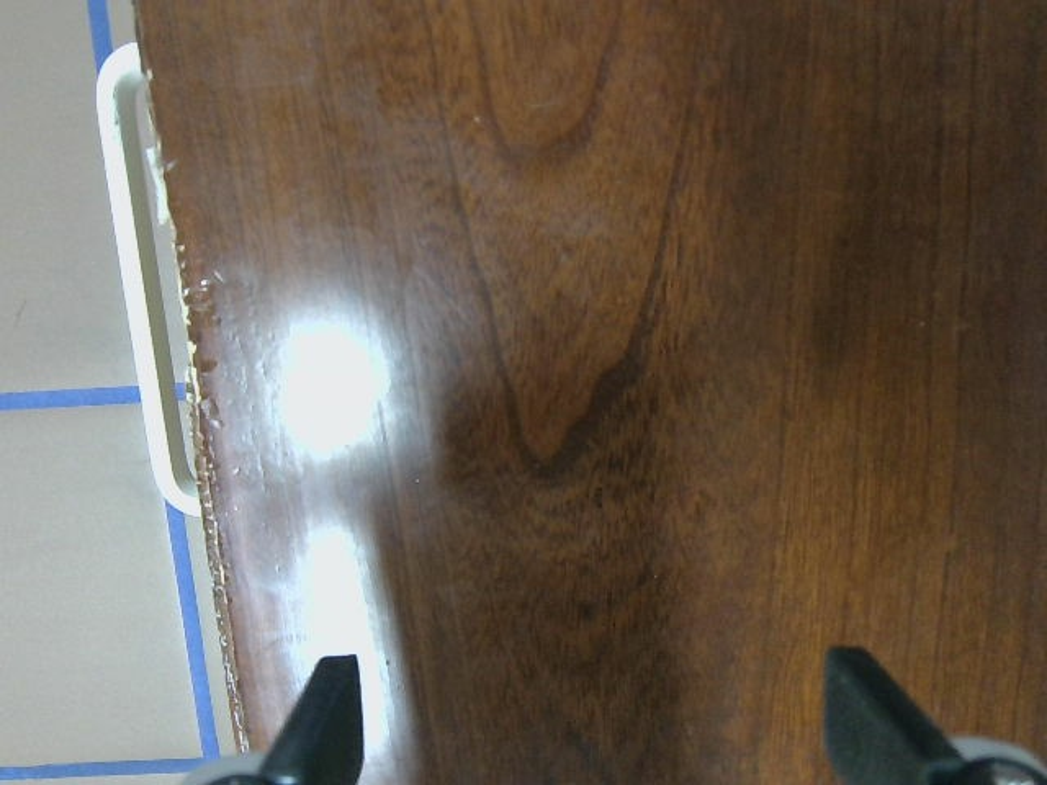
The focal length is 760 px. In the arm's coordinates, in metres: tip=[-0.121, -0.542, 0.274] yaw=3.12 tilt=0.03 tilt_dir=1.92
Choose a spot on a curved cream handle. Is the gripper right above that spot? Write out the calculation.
Curved cream handle: at (121, 77)
Spot straight below the gripper: (568, 552)
Gap right in the image: about -0.146 m
Gap up in the image: about 0.154 m
Image right, in the arm's axes = (cos(yaw), sin(yaw)) = (cos(3.12), sin(3.12)) = (-1.000, 0.022)
Image up, in the arm's axes = (-sin(yaw), cos(yaw)) = (-0.022, -1.000)
Move = gap right * image right + gap up * image up = -0.146 * (-1.000, 0.022) + 0.154 * (-0.022, -1.000) = (0.143, -0.157) m
Target = tip + move = (-0.121, -0.542) + (0.143, -0.157) = (0.022, -0.699) m
Distance to move = sqrt(0.143^2 + (-0.157)^2) = 0.212 m
Lined up (within 0.02 m)? 0.212 >= 0.02, so no
